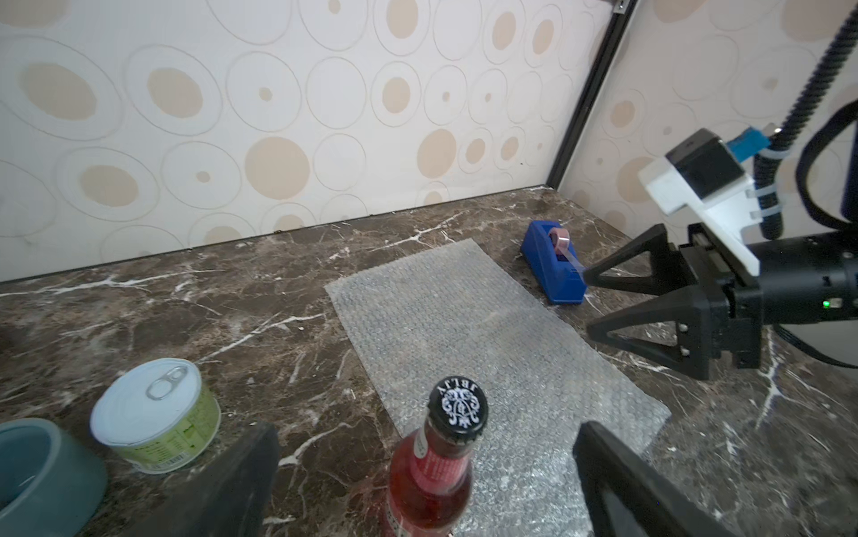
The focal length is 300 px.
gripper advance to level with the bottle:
3 centimeters
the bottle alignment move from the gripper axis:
right by 0 centimeters, down by 7 centimeters
